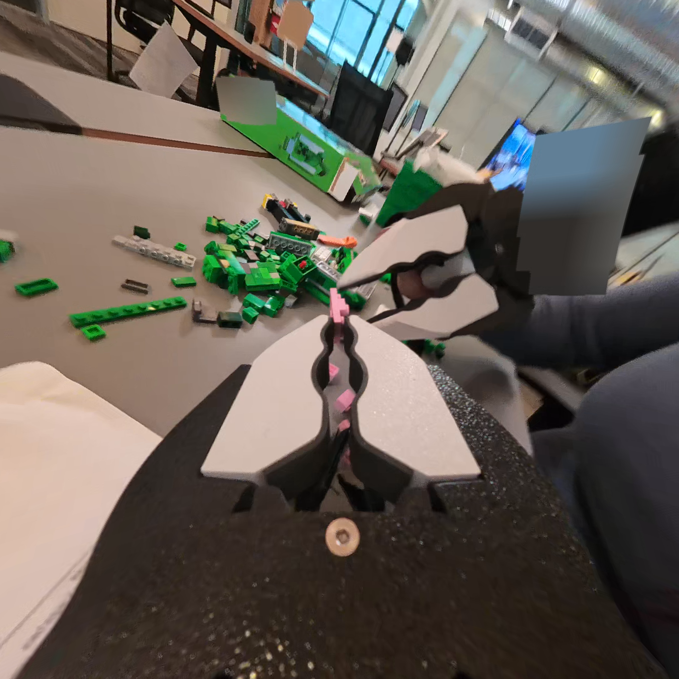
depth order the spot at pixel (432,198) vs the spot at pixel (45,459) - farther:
The spot at pixel (432,198)
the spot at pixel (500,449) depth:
6.9 cm
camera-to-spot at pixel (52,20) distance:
257.5 cm
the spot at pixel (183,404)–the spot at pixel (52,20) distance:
454.0 cm
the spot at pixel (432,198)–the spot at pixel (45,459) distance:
22.5 cm
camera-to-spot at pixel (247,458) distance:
6.7 cm
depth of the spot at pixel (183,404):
16.2 cm
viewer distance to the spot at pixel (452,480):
6.3 cm
